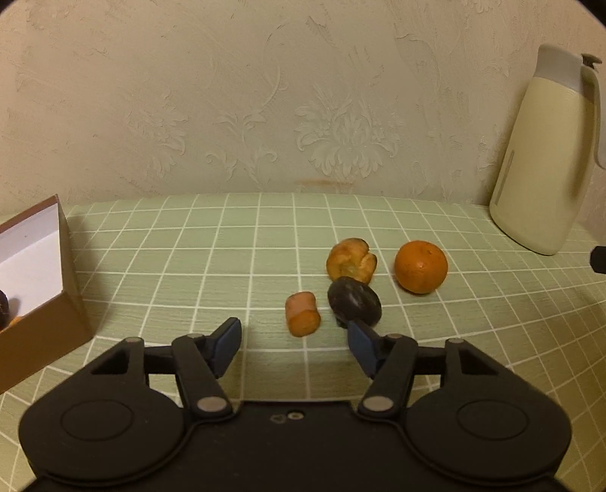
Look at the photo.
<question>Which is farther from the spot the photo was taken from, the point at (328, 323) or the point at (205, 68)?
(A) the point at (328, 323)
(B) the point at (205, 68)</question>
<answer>(B)</answer>
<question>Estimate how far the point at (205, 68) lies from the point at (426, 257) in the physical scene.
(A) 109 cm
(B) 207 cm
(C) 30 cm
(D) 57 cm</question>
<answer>(C)</answer>
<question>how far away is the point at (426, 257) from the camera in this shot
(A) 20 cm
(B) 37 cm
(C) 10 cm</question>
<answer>(A)</answer>
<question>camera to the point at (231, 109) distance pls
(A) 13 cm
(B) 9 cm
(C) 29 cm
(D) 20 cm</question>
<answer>(C)</answer>
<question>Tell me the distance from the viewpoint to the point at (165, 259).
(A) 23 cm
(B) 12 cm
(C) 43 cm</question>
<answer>(A)</answer>
